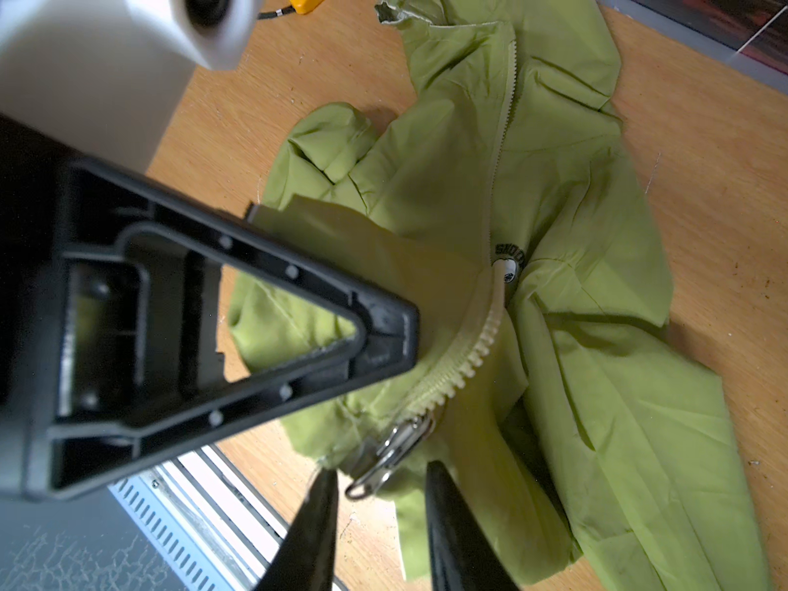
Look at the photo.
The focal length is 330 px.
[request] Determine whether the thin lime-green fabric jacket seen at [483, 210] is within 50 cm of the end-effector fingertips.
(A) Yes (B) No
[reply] A
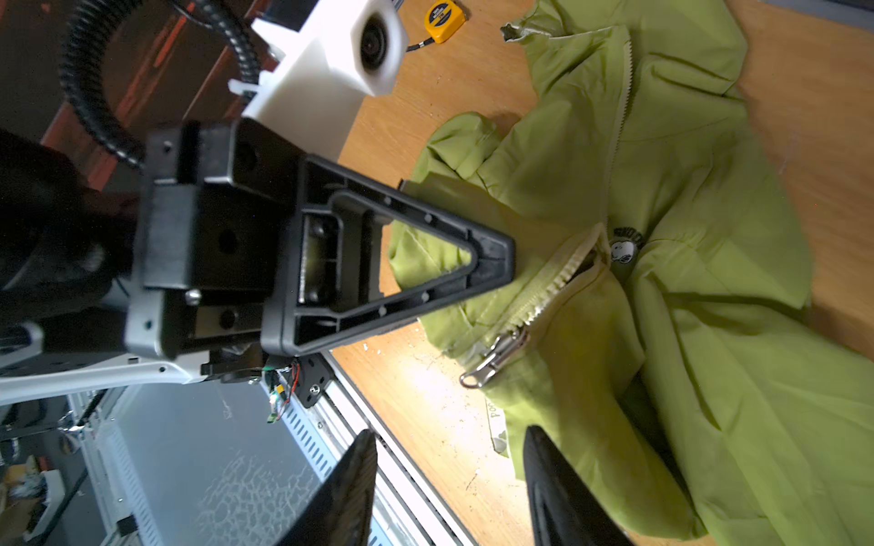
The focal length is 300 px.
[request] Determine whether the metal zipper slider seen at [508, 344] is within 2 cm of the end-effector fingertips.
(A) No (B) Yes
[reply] A
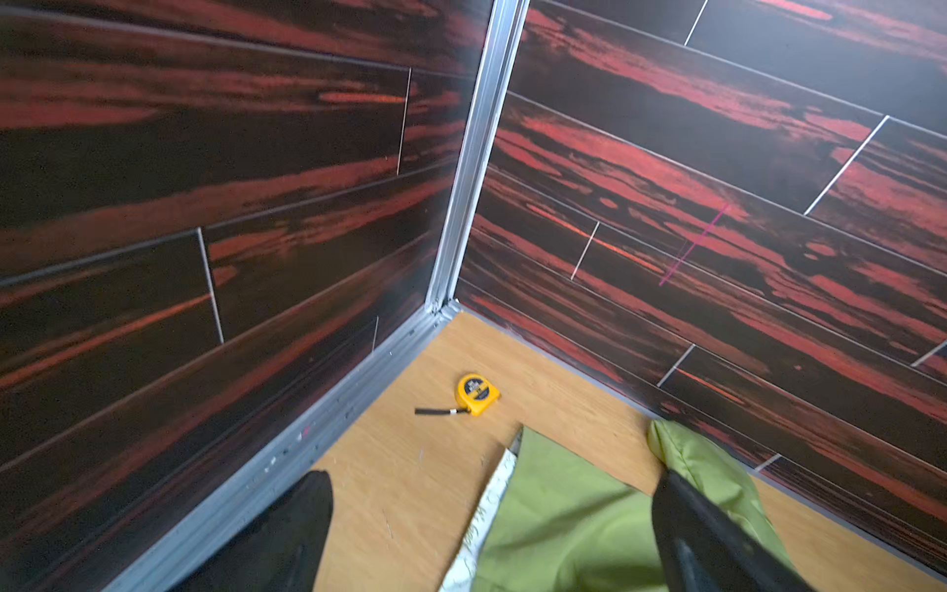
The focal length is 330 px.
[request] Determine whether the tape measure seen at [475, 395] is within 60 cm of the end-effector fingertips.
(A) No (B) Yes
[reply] B
